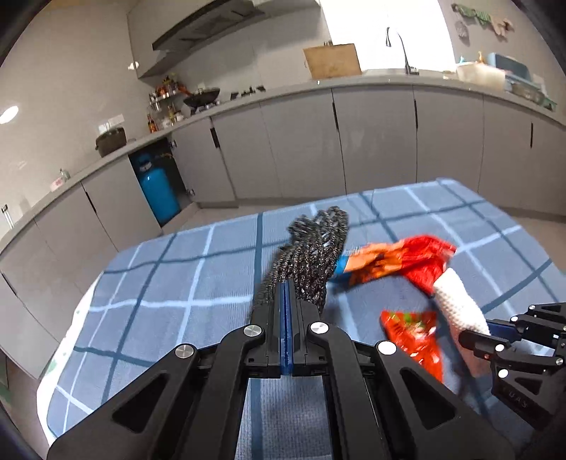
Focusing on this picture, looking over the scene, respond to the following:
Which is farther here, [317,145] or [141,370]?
[317,145]

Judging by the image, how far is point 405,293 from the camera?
0.221 m

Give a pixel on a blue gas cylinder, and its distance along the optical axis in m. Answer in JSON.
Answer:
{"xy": [157, 191], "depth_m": 1.516}

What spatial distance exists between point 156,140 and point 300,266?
1.766 m

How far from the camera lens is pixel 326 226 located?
0.145 m

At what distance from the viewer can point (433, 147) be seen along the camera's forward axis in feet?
2.860

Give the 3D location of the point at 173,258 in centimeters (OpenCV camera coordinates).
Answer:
(-20.8, 5.1, 39.0)

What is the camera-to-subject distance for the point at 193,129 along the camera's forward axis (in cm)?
136.3

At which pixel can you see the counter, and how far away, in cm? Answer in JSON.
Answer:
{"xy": [108, 209], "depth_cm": 106.7}

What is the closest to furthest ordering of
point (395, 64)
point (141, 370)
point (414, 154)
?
point (141, 370), point (414, 154), point (395, 64)

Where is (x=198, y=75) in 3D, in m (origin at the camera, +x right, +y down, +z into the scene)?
(-0.786, -1.509, 1.603)

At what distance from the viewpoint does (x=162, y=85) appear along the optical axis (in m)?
1.625

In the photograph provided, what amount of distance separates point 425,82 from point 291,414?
1.243 meters

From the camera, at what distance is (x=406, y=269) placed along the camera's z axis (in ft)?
0.782

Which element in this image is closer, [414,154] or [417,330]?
[417,330]

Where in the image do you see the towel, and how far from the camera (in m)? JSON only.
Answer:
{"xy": [460, 301], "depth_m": 0.128}

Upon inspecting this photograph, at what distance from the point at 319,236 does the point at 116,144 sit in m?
1.687

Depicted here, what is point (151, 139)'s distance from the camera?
4.313 ft

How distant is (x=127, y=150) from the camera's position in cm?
113.5

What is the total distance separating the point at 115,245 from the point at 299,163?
1.293 metres
